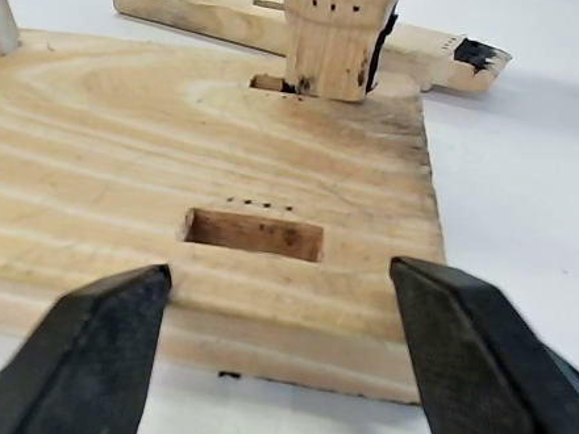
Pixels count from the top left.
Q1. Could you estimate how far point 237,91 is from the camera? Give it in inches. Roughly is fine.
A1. Depth: 7 in.

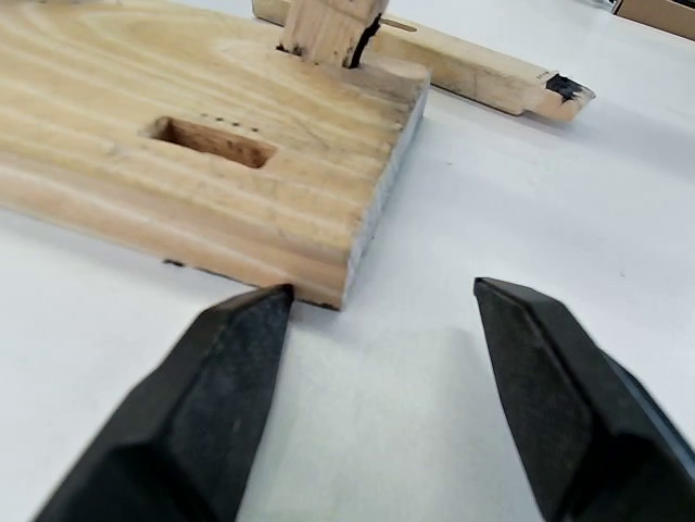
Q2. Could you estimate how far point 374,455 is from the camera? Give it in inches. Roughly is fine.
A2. Depth: 3 in.

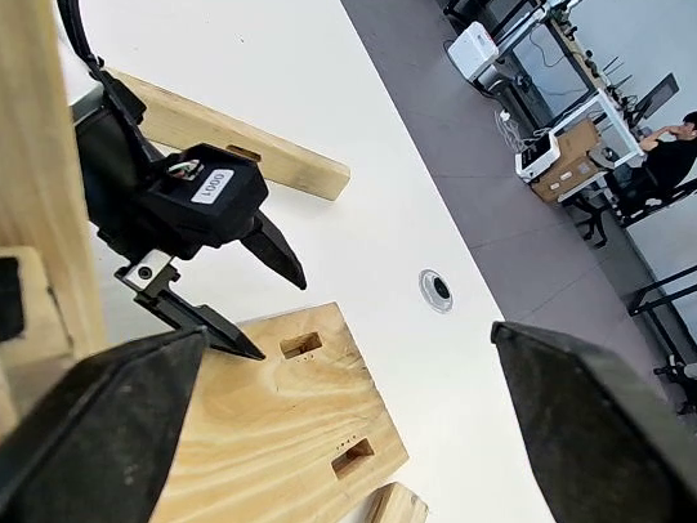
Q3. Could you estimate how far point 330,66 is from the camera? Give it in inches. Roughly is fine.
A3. Depth: 20 in.

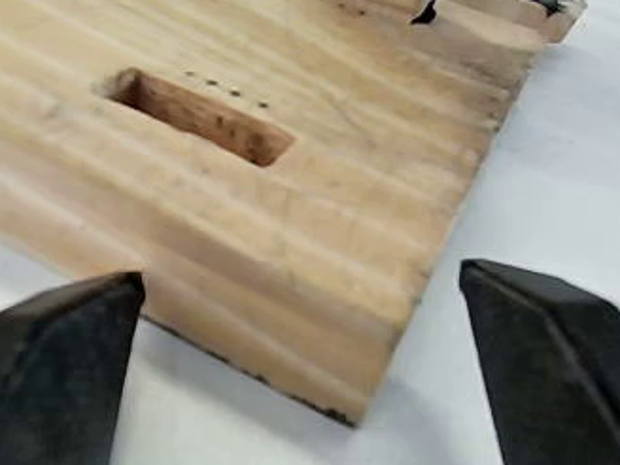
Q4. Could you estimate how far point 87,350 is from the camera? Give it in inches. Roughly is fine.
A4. Depth: 3 in.

